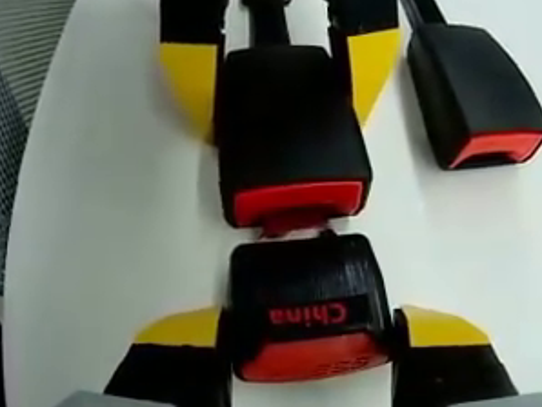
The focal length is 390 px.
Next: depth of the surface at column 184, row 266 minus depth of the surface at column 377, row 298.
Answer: 2 cm
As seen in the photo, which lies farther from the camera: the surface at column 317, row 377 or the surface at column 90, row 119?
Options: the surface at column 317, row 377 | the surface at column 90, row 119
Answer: the surface at column 90, row 119
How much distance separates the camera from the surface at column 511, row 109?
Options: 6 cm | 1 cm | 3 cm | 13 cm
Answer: 13 cm
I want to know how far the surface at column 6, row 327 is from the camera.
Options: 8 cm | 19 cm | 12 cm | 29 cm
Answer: 12 cm
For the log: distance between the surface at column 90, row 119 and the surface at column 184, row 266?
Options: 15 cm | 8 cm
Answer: 8 cm
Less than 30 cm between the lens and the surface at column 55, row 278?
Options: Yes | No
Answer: Yes
